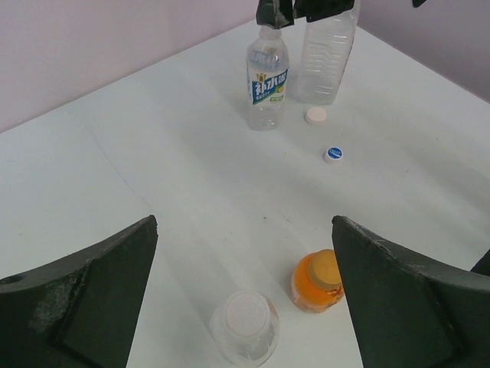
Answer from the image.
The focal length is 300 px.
> What is the remaining forward travel for the fingers to reach the bottle seen at (x=268, y=57)? Tell me briefly.
35.4 cm or so.
> What lateral offset separates the bottle seen at (x=268, y=57) from the gripper's fingertips? Tell me briefly.
3.4 cm right, approximately.
